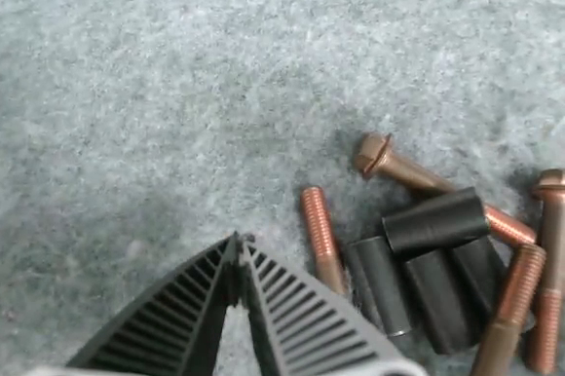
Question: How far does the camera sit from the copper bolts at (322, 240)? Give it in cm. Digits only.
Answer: 16.2

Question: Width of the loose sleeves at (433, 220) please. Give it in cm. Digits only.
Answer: 1.7

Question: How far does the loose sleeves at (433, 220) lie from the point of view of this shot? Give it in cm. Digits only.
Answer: 15.4

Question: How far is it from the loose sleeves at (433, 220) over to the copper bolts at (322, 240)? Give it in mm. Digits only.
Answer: 39

